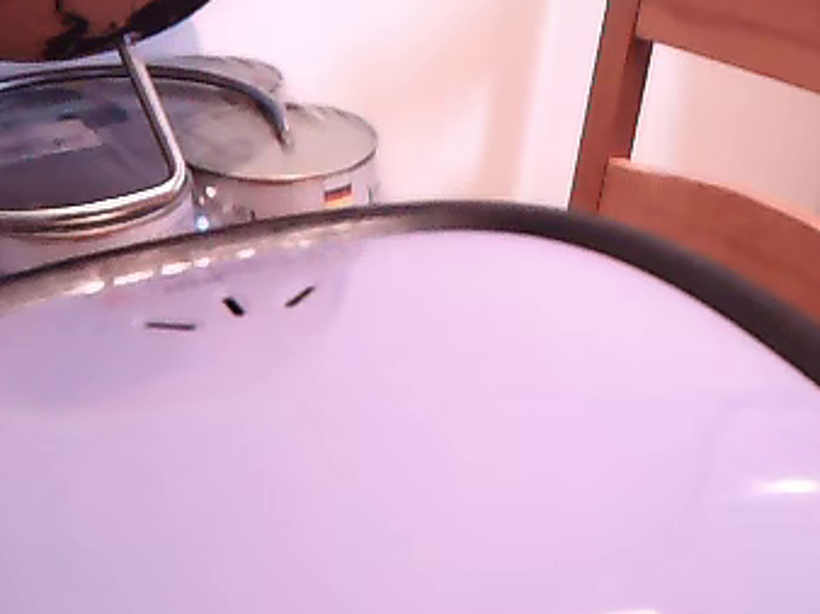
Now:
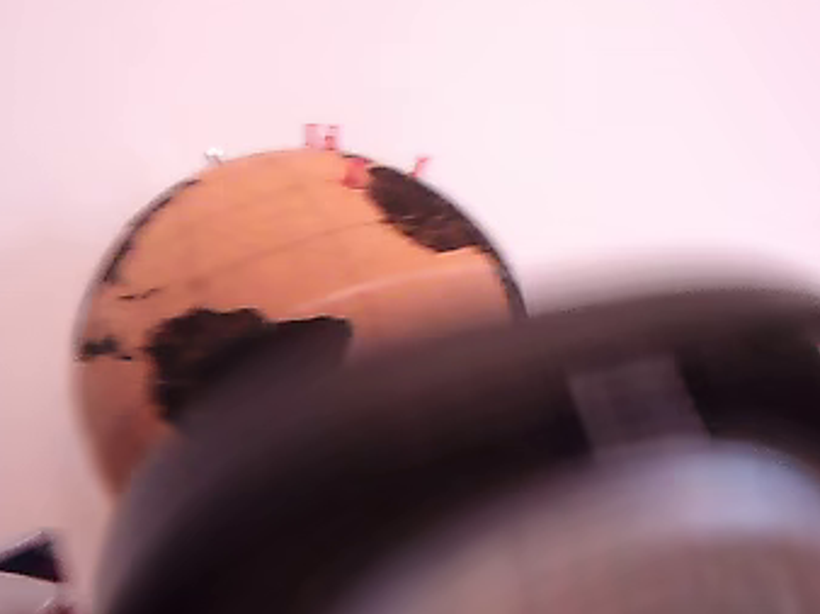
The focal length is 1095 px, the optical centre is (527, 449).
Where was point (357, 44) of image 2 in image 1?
out of view
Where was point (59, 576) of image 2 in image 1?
out of view
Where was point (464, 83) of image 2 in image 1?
out of view
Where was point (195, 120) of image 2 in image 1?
out of view
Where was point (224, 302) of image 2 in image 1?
out of view
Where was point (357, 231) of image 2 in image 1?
out of view
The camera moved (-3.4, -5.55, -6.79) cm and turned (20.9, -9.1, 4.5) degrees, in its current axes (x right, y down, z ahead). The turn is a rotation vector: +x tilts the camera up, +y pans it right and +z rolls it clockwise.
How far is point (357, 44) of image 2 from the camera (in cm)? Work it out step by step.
In image 1: out of view, so can't triangulate
Depth ≈ 70.1 cm
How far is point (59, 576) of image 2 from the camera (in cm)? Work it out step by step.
In image 1: out of view, so can't triangulate
Depth ≈ 55.6 cm
